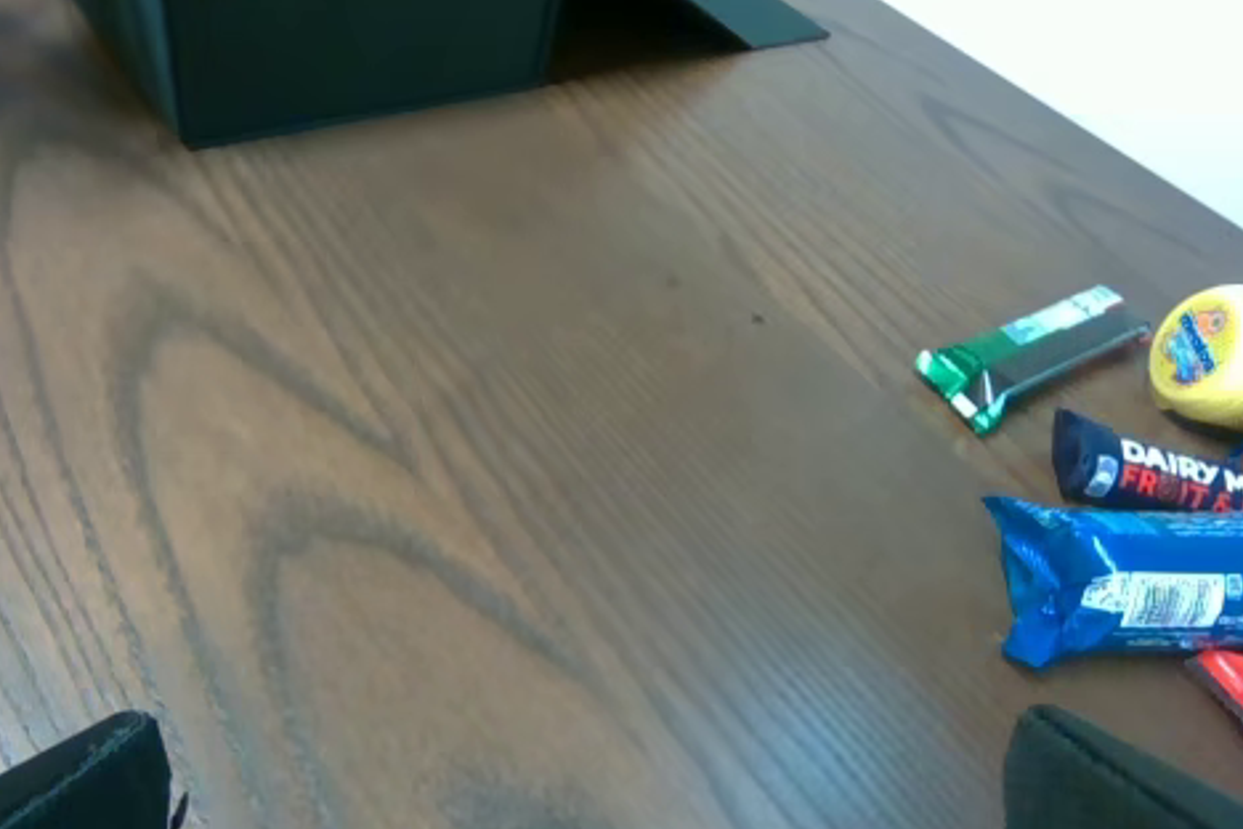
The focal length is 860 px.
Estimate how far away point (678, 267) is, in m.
0.36
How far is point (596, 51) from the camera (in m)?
0.47
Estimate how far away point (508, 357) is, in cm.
30.4
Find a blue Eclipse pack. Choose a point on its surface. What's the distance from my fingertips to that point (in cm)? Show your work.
Where the fingertips would meet: at (572, 777), depth ≈ 9.5 cm
Blue Eclipse pack: at (1132, 583), depth ≈ 24.9 cm
Ahead = object depth - fingertip depth = 24.9 - 9.5 = 15.4 cm
Right of the fingertips ≈ 16.3 cm
Down from the fingertips ≈ 0.1 cm
Total distance = √(ahead² + right² + down²) = √(15.4² + 16.3² + 0.1²) = 22.4 cm
